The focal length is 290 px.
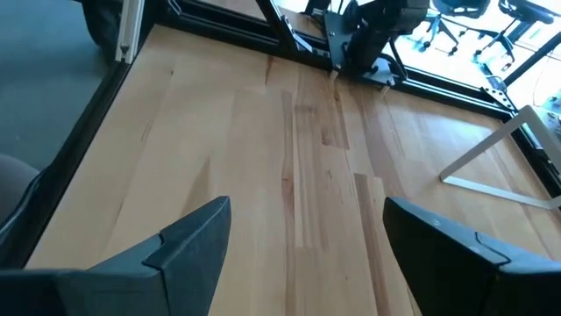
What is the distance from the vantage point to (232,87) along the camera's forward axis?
424mm

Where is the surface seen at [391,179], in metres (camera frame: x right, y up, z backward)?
(0.152, -0.029, -0.414)

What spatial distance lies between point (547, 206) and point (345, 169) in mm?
390

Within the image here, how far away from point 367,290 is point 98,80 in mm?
407

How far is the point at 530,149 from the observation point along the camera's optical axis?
57.4 centimetres

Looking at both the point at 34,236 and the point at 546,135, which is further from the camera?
the point at 546,135

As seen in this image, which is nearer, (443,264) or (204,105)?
(443,264)

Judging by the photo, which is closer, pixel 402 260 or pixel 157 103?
pixel 402 260

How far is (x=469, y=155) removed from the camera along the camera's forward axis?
406 millimetres

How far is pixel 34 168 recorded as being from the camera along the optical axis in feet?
0.889

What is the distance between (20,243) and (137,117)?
167mm

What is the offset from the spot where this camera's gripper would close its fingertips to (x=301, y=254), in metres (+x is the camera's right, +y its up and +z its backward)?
(0.005, -0.082, -0.195)

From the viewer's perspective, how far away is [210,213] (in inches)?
3.43

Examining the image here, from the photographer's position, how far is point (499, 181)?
0.495m

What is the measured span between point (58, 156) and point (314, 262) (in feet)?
0.930

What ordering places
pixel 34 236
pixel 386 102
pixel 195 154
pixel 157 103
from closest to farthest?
pixel 34 236
pixel 195 154
pixel 157 103
pixel 386 102

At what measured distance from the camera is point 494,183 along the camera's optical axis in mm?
487

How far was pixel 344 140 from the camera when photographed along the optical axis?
432 millimetres

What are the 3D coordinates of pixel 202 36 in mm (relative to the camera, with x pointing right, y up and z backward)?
(-141, 205, -472)

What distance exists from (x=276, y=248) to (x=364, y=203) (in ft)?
0.455

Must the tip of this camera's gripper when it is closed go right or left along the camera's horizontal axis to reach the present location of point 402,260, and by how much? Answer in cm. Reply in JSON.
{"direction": "right", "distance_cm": 2.8}

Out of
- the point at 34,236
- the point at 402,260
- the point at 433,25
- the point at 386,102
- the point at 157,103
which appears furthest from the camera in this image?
the point at 433,25

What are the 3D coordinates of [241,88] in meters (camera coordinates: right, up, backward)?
(-0.068, 0.107, -0.429)

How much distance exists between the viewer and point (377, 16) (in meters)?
0.452

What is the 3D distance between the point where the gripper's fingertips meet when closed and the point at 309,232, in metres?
0.223

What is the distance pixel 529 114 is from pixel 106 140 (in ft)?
1.587

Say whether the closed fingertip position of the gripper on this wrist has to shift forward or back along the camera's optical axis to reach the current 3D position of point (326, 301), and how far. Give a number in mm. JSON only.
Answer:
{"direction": "forward", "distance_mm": 175}
